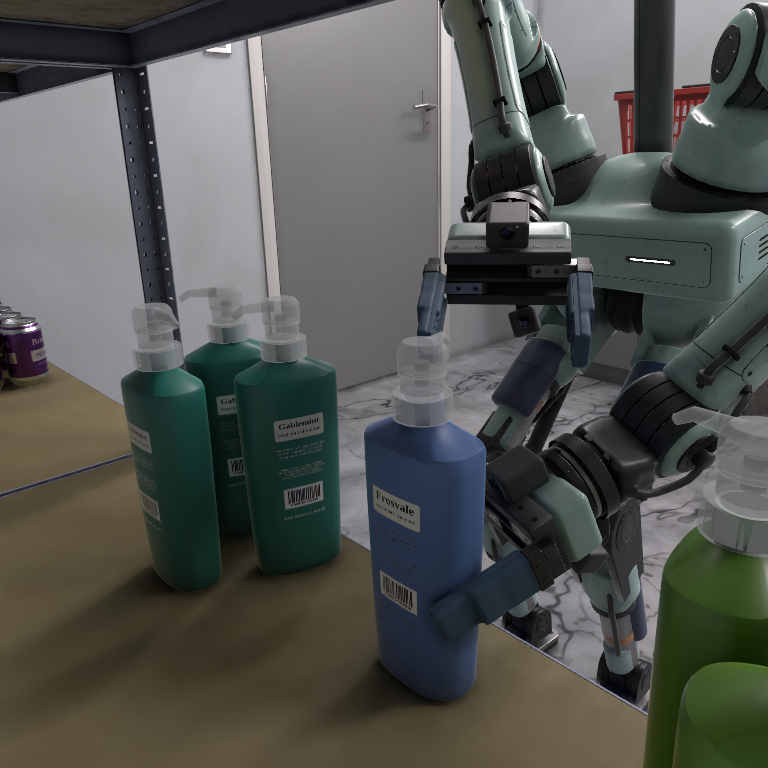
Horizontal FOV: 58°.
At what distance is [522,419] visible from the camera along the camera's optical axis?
40.97 inches

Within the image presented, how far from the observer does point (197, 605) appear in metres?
0.610

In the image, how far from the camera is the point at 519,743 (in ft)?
1.503

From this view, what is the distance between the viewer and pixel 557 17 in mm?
2846

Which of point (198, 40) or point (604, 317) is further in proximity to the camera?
point (604, 317)

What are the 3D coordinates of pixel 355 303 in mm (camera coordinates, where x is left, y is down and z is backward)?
(107, -303, -2584)

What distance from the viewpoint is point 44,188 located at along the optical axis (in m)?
1.778

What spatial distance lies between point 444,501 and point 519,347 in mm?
2781

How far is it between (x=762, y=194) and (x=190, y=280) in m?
1.659

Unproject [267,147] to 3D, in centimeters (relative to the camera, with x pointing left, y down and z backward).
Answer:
(37.0, -75.1, -217.8)

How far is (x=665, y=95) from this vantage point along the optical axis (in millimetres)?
931

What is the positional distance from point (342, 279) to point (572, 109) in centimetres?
128.0

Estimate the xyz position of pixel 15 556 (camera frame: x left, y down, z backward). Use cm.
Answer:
(37.3, 17.5, -69.4)

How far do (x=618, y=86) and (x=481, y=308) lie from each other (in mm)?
1040

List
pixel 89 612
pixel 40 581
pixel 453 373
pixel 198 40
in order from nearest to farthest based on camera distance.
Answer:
pixel 89 612 → pixel 40 581 → pixel 198 40 → pixel 453 373

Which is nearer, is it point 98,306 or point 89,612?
point 89,612

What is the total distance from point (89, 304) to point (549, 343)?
54.84 inches

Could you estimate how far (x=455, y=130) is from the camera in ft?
8.966

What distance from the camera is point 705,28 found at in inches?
96.17

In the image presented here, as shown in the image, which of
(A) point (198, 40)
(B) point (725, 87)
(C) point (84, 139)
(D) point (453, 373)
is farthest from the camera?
(D) point (453, 373)

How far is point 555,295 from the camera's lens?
534mm

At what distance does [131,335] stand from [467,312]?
4.952 ft

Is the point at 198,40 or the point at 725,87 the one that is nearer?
the point at 198,40
